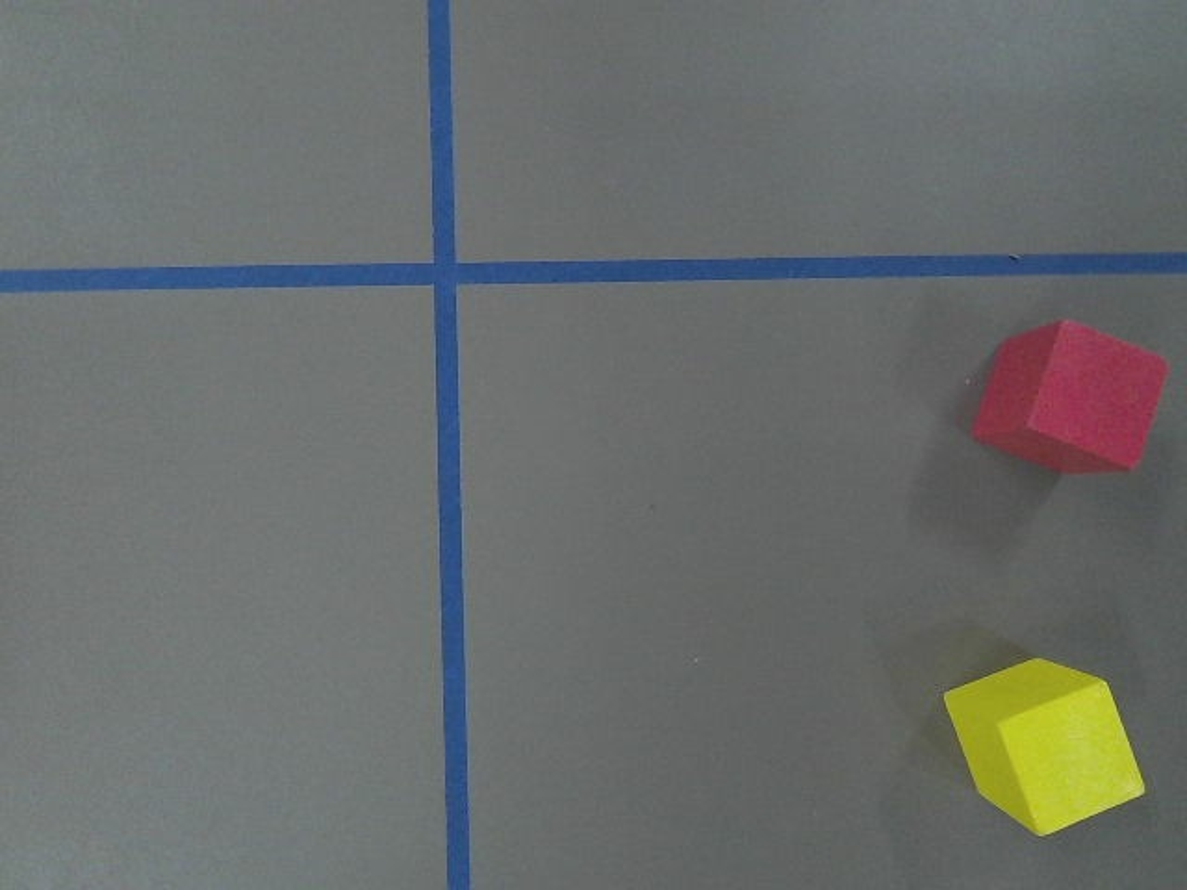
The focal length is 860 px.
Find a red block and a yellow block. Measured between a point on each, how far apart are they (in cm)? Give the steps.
Red block: pixel (1069, 403), depth ≈ 35.3 cm
Yellow block: pixel (1041, 733), depth ≈ 34.5 cm
Gap across the image ≈ 13.4 cm
Depth gap = 35.3 − 34.5 = 0.8 cm
Straight-line distance = √(gap across the image² + depth gap²) = √(13.4² + 0.8²) = 13.4 cm
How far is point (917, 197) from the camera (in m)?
0.405
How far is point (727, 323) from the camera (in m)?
0.398
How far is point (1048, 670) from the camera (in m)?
0.378
